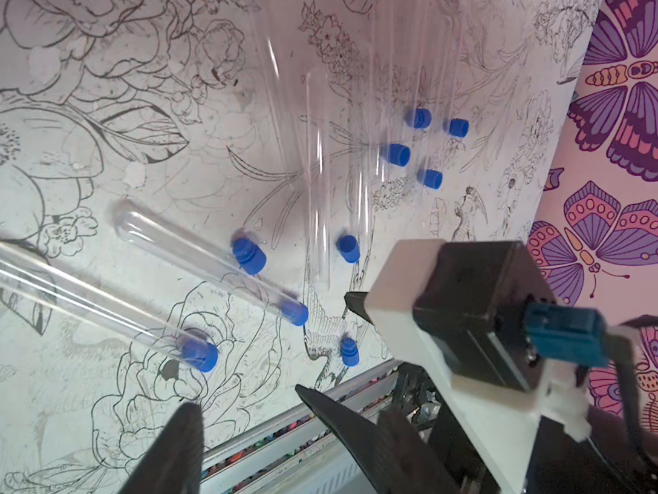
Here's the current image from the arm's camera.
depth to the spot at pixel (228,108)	21 centimetres
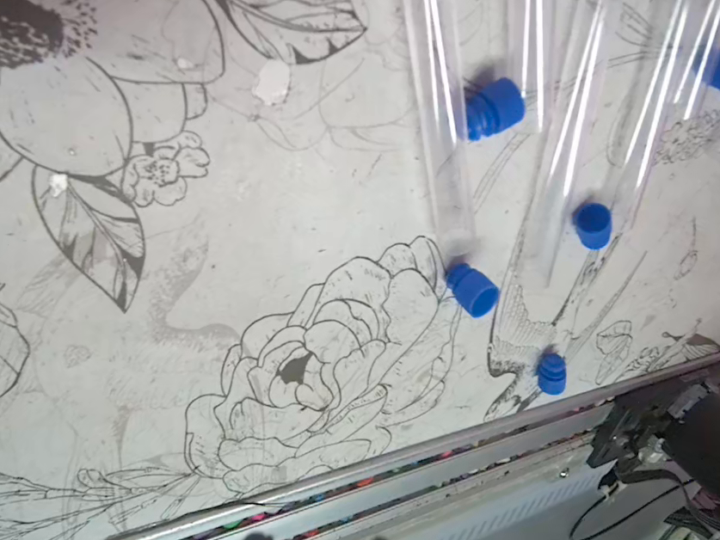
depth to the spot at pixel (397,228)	22 centimetres
